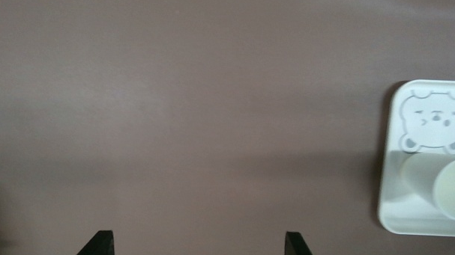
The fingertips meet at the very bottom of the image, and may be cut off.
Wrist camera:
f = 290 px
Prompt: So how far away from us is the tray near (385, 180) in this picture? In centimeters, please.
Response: I'd say 41.6 centimeters.

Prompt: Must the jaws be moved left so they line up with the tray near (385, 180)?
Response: No

